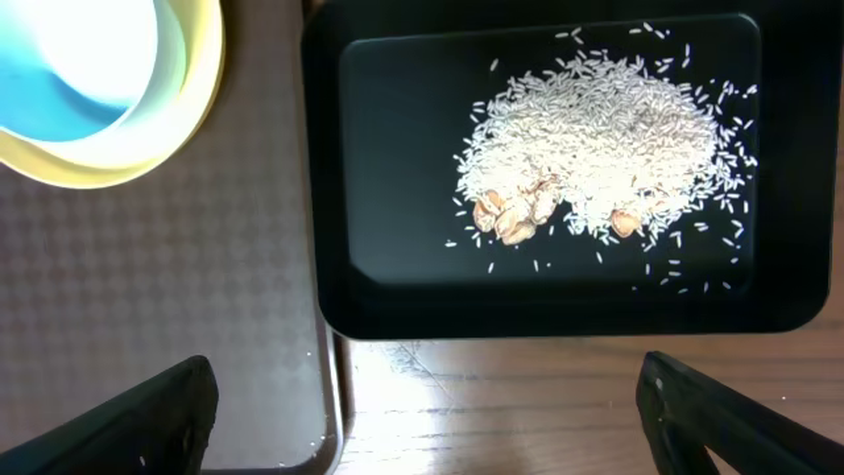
aim check on the black tray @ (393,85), tolerance 0.03 m
A: No
B: Yes

A

how far r the fingers from the yellow plate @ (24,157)
A: 0.192 m
B: 0.317 m
C: 0.071 m
D: 0.117 m

B

how far ahead along the gripper direction is the black tray
A: 0.205 m
B: 0.049 m
C: 0.419 m
D: 0.100 m

A

